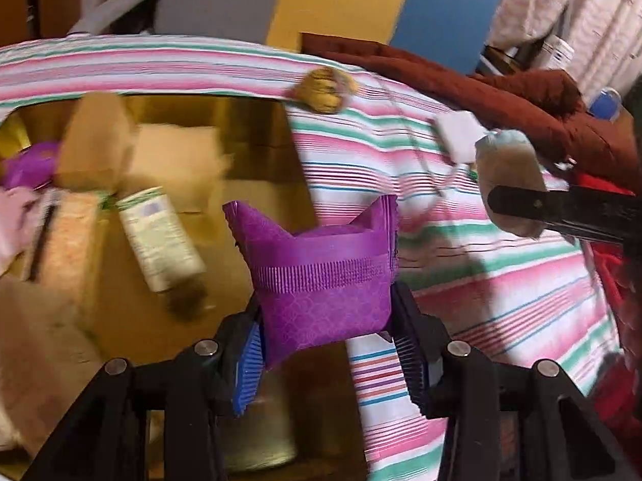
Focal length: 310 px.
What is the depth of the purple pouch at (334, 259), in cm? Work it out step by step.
Real size ~ 4.8 cm
Opposite edges: (253, 283), (395, 243)
Apparent size = sqrt((395 - 253)**2 + (283 - 243)**2) = 148 px
Depth = focal length * real size / apparent size = 310 * 4.8 / 148 = 10.1 cm
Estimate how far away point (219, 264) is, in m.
0.198
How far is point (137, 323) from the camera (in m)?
0.155
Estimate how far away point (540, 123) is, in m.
0.452
